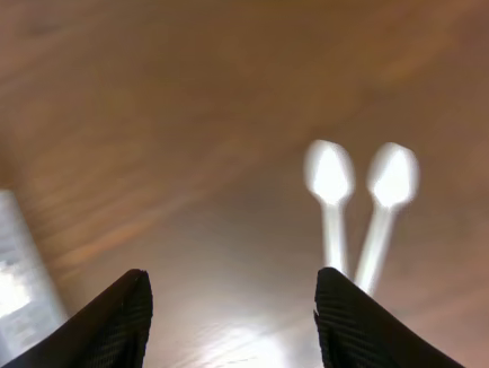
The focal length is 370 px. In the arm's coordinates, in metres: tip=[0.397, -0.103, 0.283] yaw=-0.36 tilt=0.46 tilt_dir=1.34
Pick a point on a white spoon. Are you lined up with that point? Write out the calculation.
White spoon: at (393, 168)
Where the gripper would land: (246, 204)
Error right in the picture ≈ 0.153 m
Error up in the picture ≈ 0.038 m
Picture right, in the arm's axes = (cos(yaw), sin(yaw)) = (cos(-0.36), sin(-0.36)) = (0.936, -0.352)
Picture up, in the arm's axes = (-sin(yaw), cos(yaw)) = (0.352, 0.936)
Move = error right * picture right + error up * picture up = 0.153 * (0.936, -0.352) + 0.038 * (0.352, 0.936) = (0.157, -0.018) m
Goal = tip + move = (0.397, -0.103) + (0.157, -0.018) = (0.554, -0.121) m
Distance to move = sqrt(0.157^2 + (-0.018)^2) = 0.158 m
Lined up (within 0.02 m)? 0.158 >= 0.02, so no
